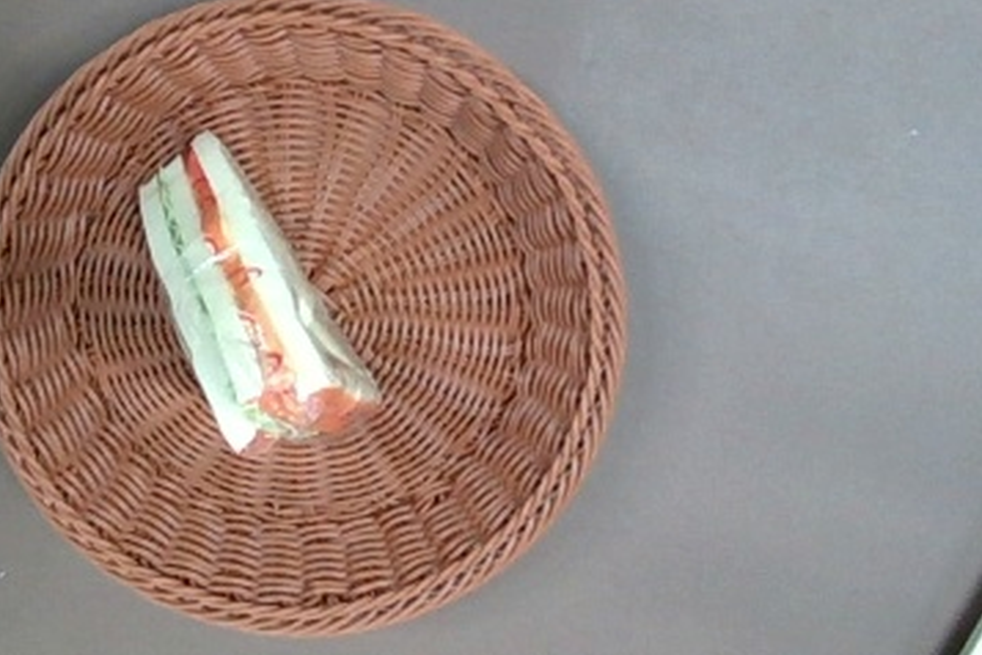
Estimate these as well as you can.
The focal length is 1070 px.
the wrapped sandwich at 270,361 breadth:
58 millimetres
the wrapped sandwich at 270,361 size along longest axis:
139 millimetres
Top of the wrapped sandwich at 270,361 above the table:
96 millimetres
